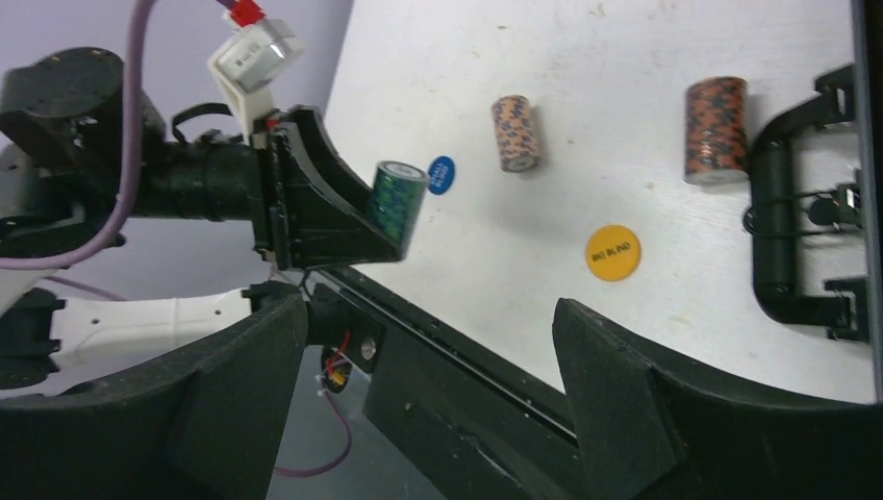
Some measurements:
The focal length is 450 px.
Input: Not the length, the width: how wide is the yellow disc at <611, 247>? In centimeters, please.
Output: 4.5
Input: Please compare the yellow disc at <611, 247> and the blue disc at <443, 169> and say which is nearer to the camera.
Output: yellow disc
